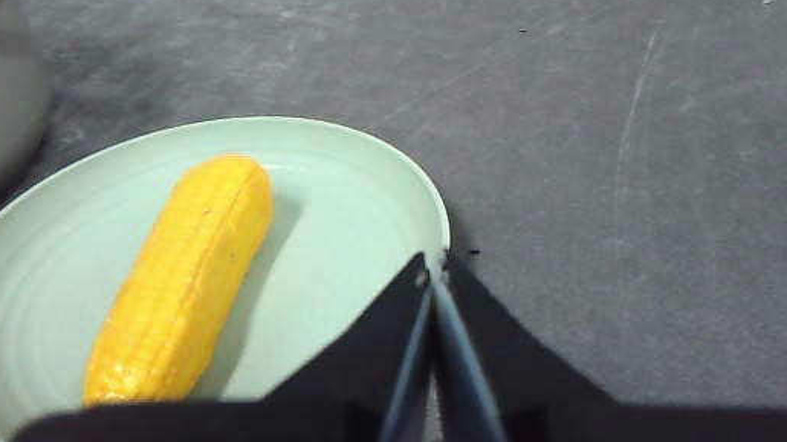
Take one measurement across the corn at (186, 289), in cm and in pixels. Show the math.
Real size ≈ 4.0 cm
Edges: (133, 265), (230, 310)
Size in the image = √((230 − 133)² + (310 − 265)²) = 107 px
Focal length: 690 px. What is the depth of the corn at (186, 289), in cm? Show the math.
Distance from the camera = focal length × real size / size in the image = 690 × 4.0 / 107 = 25.8 cm
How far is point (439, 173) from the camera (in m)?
0.368
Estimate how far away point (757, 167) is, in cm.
36.5
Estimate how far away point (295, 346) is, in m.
0.267
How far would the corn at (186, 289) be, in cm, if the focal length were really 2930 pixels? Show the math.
Distance from the camera = focal length × real size / size in the image = 2930 × 4.0 / 107 = 109.5 cm
